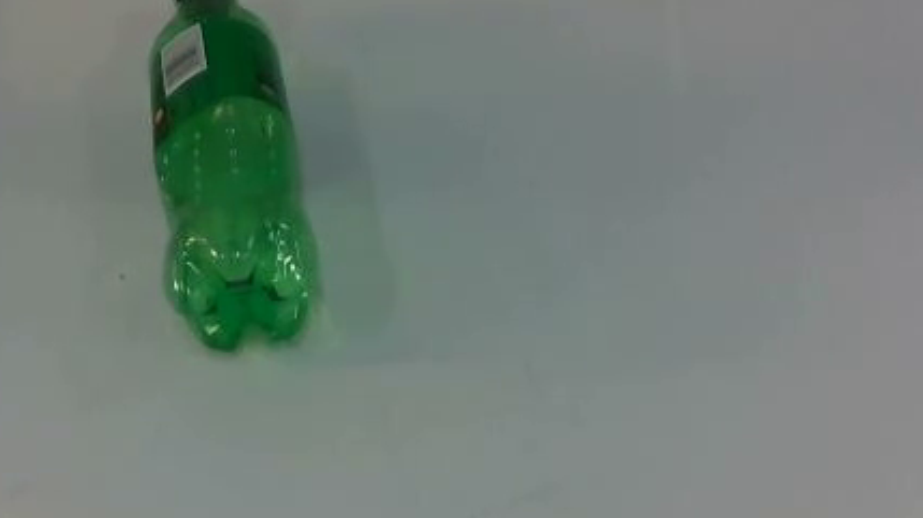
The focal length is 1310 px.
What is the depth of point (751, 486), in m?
0.471
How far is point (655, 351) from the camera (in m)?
0.517
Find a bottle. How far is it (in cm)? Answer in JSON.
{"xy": [242, 250], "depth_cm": 50.9}
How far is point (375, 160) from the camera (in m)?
0.611
